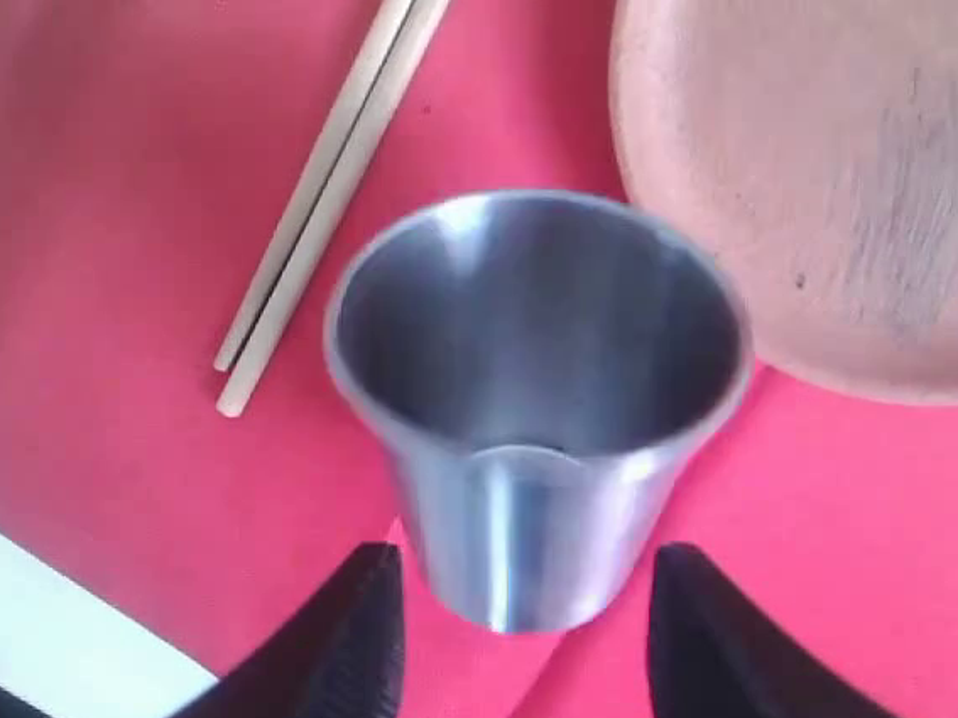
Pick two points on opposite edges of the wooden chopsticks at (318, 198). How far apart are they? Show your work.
Physical span ≈ 1.5 cm
Edges: (296, 187), (346, 212)
Apparent span = √((346 − 296)² + (212 − 187)²) = 56 px
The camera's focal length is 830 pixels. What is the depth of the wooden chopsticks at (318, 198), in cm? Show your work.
Distance = focal length × physical span ÷ apparent span = 830 × 1.5 ÷ 56 = 22.2 cm
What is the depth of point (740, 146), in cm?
19.8
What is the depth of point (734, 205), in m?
0.200
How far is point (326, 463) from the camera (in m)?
0.235
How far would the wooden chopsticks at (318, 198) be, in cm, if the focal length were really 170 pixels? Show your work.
Distance = focal length × physical span ÷ apparent span = 170 × 1.5 ÷ 56 = 4.6 cm
